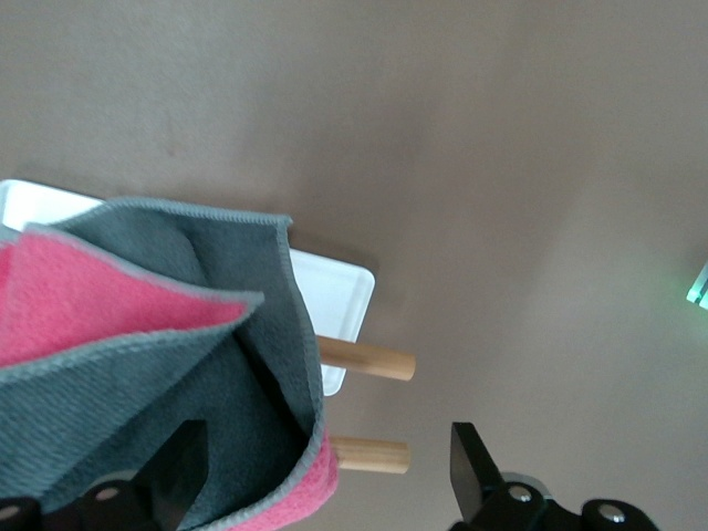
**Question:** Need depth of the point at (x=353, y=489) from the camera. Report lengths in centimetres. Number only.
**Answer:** 37.6

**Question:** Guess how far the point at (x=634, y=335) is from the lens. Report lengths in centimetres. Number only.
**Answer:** 41.8

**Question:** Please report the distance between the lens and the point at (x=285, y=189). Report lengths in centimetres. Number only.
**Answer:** 29.7

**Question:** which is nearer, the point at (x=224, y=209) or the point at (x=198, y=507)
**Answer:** point at (x=198, y=507)

